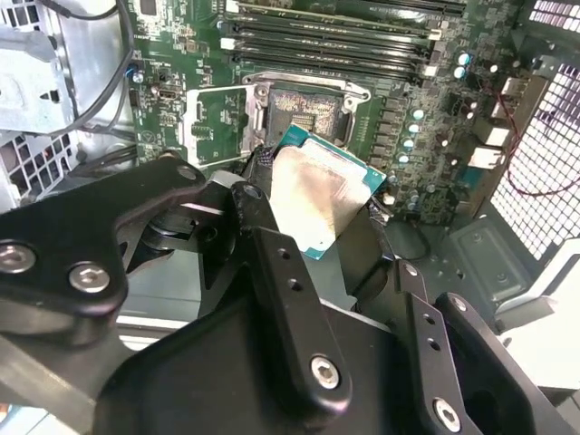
Work out how far the cpu cover at (215, 122) is from the camera's viewpoint. I need it in inches. Format: JSON
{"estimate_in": 12.0}
Work out how far the spot at pixel (95, 251) is from the camera's viewpoint. I need it in inches. Format: JSON
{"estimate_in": 2.6}
Work out how far the spot at pixel (267, 69) is from the camera's viewpoint. I need it in inches. Format: JSON
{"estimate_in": 10.9}
Work out how far the spot at pixel (371, 246) is from the camera's viewpoint. I need it in inches. Format: JSON
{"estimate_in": 5.2}
Work out how far the spot at pixel (539, 373) is from the camera's viewpoint. I need it in inches. Format: JSON
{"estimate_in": 9.8}
Work out how far the spot at pixel (26, 192) is from the camera's viewpoint. I need it in inches. Format: JSON
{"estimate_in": 10.7}
does the camera sit more than 20 inches from the spot at pixel (502, 52)
Format: JSON
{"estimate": false}
